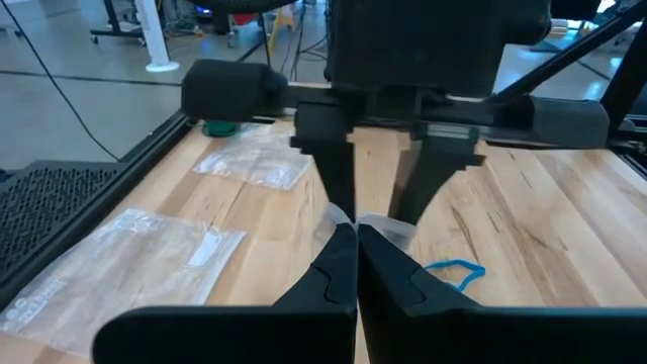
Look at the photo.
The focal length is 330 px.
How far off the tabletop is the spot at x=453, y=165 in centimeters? Its height is 19.0 centimetres.
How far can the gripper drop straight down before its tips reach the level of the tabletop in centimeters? The drop is 18.8 centimetres.
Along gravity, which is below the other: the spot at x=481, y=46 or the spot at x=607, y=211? It's the spot at x=607, y=211.
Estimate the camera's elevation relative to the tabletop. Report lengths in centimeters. It's 26.9 centimetres up.
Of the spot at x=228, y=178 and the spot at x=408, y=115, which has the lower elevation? The spot at x=228, y=178 is lower.
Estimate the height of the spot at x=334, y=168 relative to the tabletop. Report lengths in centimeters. It's 18.5 centimetres up.
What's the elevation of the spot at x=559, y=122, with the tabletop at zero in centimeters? It's 21.1 centimetres up.
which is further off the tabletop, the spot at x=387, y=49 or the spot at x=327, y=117 The spot at x=387, y=49 is higher.
